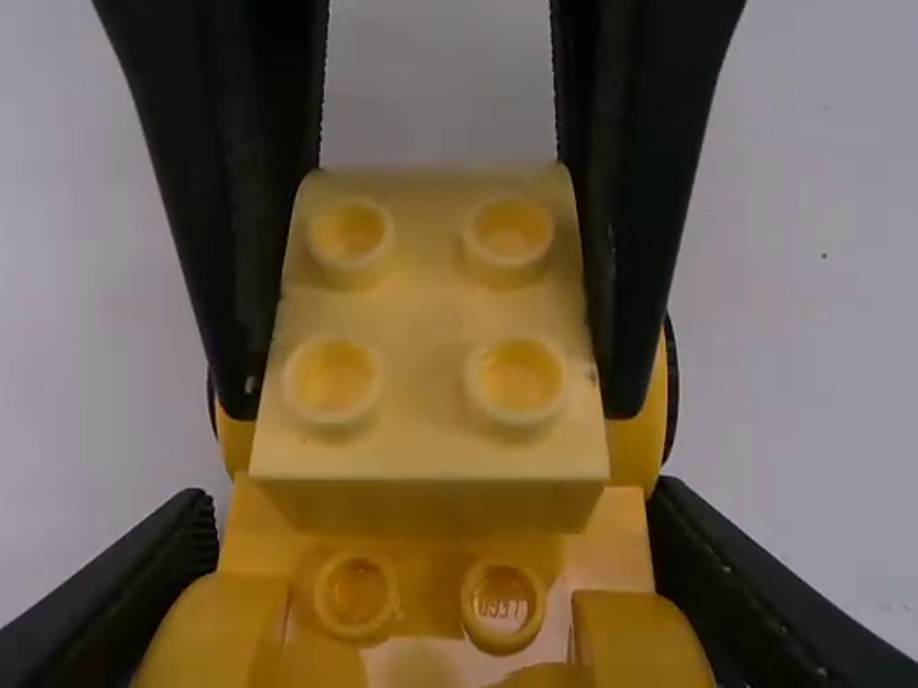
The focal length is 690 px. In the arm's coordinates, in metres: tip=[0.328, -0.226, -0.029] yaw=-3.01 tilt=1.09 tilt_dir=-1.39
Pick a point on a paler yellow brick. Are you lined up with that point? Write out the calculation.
Paler yellow brick: at (435, 373)
Spot straight below the gripper: (426, 522)
Offset right in the image ≈ 0.004 m
Offset up in the image ≈ 0.007 m
Image right, in the arm's axes = (cos(yaw), sin(yaw)) = (cos(-3.01), sin(-3.01)) = (-0.991, -0.131)
Image up, in the arm's axes = (-sin(yaw), cos(yaw)) = (0.131, -0.991)
Move = offset right × image right + offset up × image up = 0.004 × (-0.991, -0.131) + 0.007 × (0.131, -0.991) = (-0.003, -0.007) m
New position = tip + move = (0.328, -0.226) + (-0.003, -0.007) = (0.325, -0.233) m
Distance to move = √((-0.003)² + (-0.007)²) = 0.008 m
Lined up (within 0.02 m)? 0.008 < 0.02, so yes
